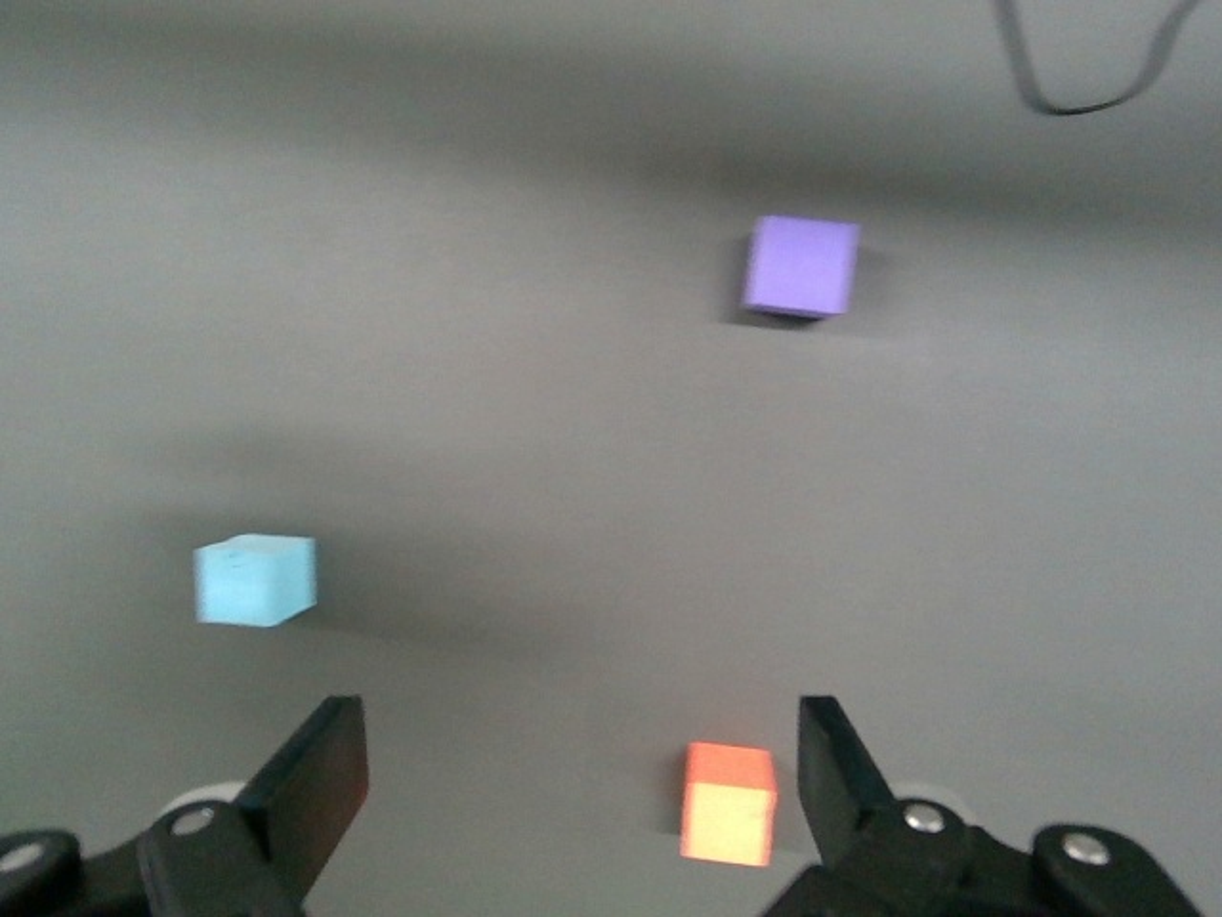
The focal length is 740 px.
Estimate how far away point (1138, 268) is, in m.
0.529
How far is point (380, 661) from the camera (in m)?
0.634
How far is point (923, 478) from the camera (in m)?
0.564
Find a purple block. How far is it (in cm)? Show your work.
Position in the image: (799, 276)
Edge pixels: (751, 260), (853, 274)
Apparent size = sqrt((853 - 751)^2 + (274 - 260)^2) = 103 px
Physical size: about 6.9 cm
Distance = focal length * physical size / apparent size = 740 * 6.9 / 103 = 49.6 cm
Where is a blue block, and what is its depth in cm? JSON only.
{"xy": [252, 577], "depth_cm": 57.2}
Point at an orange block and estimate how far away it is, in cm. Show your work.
Position in the image: (732, 782)
Edge pixels: (685, 800), (774, 809)
Apparent size = sqrt((774 - 685)^2 + (809 - 800)^2) = 89 px
Physical size: about 6.7 cm
Distance = focal length * physical size / apparent size = 740 * 6.7 / 89 = 55.7 cm
